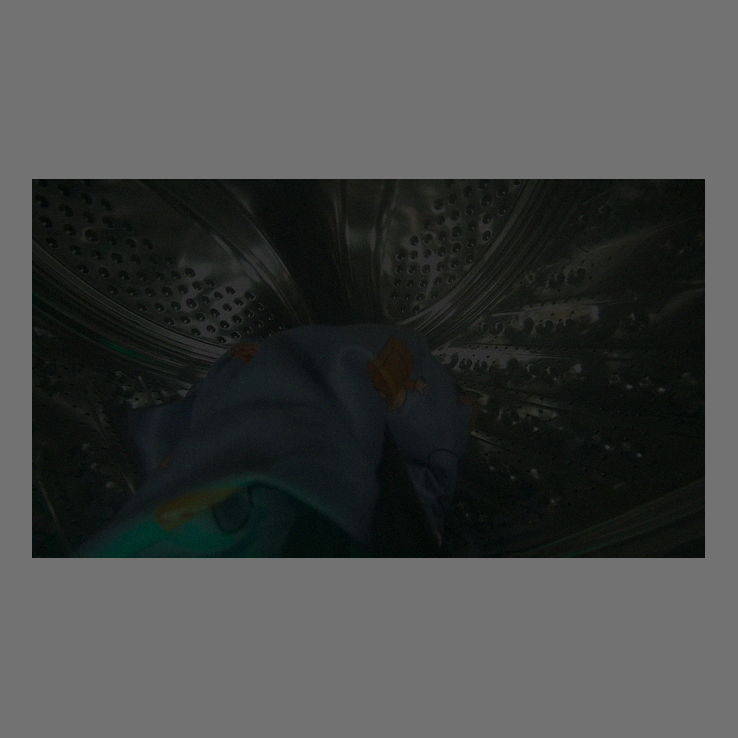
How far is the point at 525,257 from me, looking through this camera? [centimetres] 22.1cm
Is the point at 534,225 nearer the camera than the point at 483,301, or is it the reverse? the point at 534,225
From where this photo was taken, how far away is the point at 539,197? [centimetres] 19.9cm
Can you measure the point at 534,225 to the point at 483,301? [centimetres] 7.4cm
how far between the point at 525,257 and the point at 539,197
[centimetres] 4.7cm
